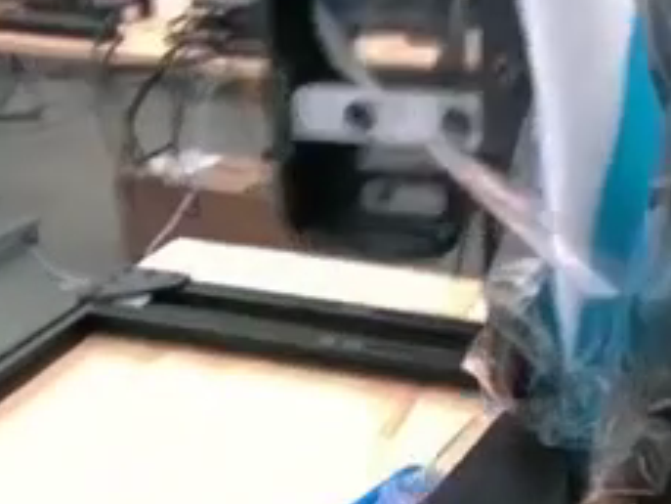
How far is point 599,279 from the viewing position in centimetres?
8.6

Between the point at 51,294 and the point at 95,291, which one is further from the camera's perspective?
the point at 51,294

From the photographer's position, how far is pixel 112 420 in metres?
0.602

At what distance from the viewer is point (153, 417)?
0.601 metres

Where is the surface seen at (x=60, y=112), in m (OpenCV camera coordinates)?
(-1.133, -0.586, 4.314)

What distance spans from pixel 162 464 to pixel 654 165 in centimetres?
50.5

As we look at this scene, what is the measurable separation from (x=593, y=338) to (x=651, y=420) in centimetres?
1.1

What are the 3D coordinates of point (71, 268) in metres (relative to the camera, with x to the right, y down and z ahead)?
(-0.743, 0.049, 2.937)

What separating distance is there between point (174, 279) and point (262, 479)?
244mm

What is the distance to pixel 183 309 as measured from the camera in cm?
71.5

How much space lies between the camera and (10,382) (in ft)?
2.074

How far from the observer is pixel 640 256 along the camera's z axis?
0.086 meters

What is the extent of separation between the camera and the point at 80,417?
1.979ft

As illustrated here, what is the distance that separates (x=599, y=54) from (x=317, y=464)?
1.602 ft

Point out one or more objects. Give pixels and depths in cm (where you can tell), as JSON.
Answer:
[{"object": "clear wrapper", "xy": [566, 402]}, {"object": "toothbrush", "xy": [581, 68], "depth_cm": 8.7}]

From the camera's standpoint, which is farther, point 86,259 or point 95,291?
point 86,259

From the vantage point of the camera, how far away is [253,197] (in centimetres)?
271.9

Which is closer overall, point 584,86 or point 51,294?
point 584,86
